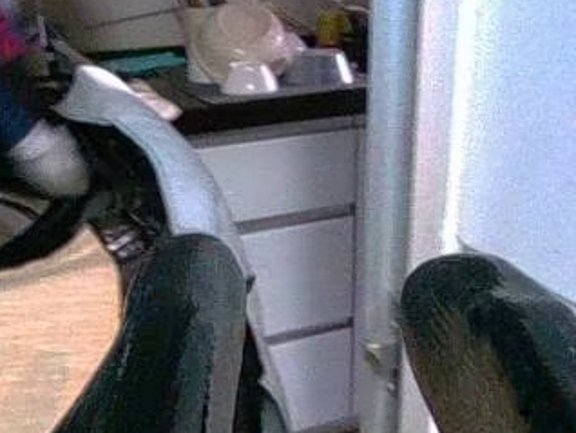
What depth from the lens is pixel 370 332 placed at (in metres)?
0.384

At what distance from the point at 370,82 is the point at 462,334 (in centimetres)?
26.7

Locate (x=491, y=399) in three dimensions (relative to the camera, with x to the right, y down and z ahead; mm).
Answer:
(21, 19, 75)

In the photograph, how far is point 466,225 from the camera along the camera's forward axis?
1.067 feet

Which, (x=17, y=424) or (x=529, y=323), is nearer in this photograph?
(x=529, y=323)

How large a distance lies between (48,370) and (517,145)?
0.232m

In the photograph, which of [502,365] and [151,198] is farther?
[151,198]

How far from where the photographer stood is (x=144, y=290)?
0.291 feet

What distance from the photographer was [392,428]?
15.58 inches

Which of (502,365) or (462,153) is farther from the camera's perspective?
(462,153)

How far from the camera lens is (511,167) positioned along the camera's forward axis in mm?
293

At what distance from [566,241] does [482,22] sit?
0.093 meters

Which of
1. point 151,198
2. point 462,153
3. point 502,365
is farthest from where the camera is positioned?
point 151,198

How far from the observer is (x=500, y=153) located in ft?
0.975

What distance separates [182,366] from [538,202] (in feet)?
0.766

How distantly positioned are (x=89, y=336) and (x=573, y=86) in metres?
0.239

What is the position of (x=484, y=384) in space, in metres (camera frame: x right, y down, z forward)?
(0.020, 0.018, 0.077)

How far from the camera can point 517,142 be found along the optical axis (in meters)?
0.288

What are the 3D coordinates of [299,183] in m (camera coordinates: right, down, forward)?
(0.015, -0.045, 1.014)

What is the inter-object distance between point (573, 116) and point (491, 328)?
0.662ft

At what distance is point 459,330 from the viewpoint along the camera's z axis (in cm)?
8.4

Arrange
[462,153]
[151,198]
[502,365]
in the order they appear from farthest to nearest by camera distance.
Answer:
[151,198] → [462,153] → [502,365]

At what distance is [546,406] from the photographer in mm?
67
